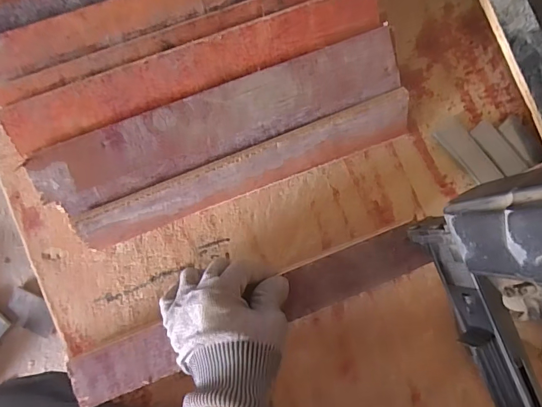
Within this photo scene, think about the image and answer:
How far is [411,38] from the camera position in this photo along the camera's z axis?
48.1 cm

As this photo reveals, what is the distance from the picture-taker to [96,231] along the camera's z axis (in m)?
0.41

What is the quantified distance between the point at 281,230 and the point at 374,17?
0.24 meters

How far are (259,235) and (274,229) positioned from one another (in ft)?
0.06

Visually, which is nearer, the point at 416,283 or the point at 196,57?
the point at 196,57

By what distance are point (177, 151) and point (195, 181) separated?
35 millimetres

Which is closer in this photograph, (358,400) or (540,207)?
(540,207)

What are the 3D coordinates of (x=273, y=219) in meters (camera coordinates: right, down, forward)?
(0.003, 0.019, 0.465)

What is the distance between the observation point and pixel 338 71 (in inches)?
15.64

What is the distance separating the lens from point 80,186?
39.1 cm

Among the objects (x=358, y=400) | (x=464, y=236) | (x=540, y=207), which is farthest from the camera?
(x=358, y=400)

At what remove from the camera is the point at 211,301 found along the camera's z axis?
336mm

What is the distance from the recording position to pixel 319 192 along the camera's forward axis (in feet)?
1.54

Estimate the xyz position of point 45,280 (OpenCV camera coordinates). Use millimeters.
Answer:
(-253, 86, 451)

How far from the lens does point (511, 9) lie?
448mm

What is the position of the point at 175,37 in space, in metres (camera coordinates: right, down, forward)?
(-0.089, -0.156, 0.377)

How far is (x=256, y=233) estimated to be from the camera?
0.46m

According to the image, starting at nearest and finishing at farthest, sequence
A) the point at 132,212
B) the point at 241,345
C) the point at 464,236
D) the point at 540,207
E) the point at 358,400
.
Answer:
the point at 540,207
the point at 464,236
the point at 241,345
the point at 132,212
the point at 358,400

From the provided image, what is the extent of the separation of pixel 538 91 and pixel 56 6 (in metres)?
0.51

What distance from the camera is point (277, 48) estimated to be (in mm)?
391

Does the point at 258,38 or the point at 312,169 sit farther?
the point at 312,169

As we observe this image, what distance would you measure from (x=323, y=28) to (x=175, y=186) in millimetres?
215

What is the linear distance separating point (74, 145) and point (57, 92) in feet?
0.16
